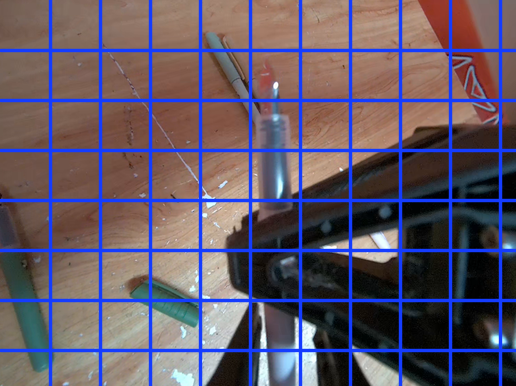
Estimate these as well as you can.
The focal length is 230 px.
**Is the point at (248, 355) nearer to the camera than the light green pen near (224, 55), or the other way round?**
The point at (248, 355) is closest.

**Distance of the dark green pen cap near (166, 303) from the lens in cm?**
Around 20.3 centimetres.

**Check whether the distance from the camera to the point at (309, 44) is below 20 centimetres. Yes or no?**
No.

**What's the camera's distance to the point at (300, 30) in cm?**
Maybe 31.4 centimetres.

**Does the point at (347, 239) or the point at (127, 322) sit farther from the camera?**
That would be the point at (127, 322).

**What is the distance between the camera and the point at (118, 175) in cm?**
Around 22.1 centimetres.

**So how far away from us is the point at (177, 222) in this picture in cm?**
It's roughly 22.7 centimetres from the lens.

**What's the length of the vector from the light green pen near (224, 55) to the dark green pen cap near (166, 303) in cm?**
It's about 23.9 centimetres.

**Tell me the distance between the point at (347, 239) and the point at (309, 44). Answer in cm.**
Looks like 33.5 centimetres.

